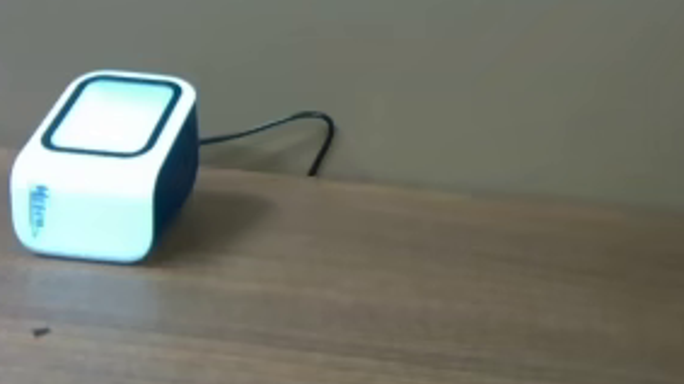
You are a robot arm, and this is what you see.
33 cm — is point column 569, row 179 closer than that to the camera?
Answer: no
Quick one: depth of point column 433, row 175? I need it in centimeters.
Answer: about 64.0 cm
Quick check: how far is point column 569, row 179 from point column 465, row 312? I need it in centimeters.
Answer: about 20.2 cm
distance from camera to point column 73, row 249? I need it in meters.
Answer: about 0.521 m
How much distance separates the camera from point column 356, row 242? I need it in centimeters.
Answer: about 55.4 cm
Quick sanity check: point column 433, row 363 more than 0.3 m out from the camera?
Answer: yes
